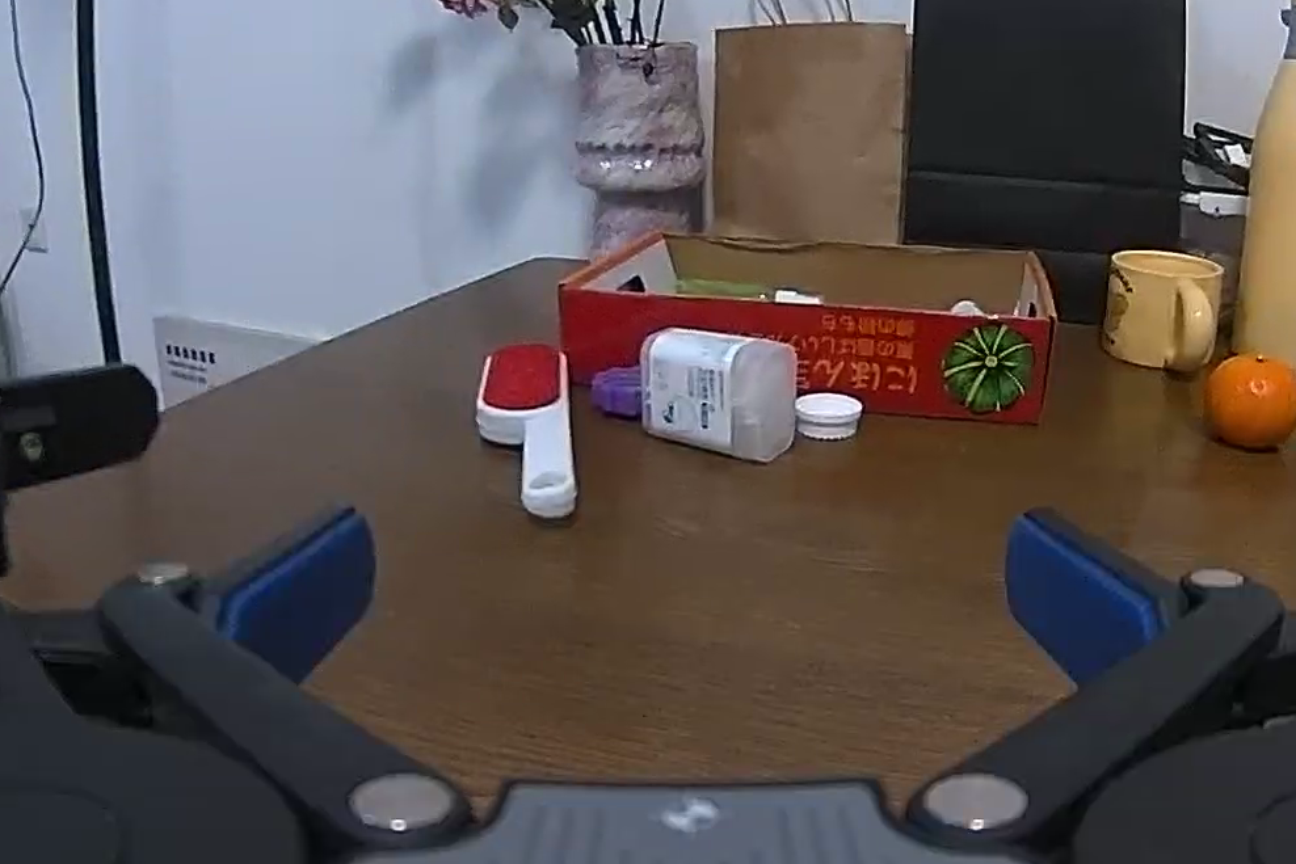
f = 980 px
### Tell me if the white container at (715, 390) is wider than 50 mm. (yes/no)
Yes

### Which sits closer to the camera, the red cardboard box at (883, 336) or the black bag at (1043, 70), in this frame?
The red cardboard box

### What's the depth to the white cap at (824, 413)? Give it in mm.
579 mm

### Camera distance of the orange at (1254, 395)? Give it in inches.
20.5 in

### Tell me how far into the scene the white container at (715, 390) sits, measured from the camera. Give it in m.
0.541 m

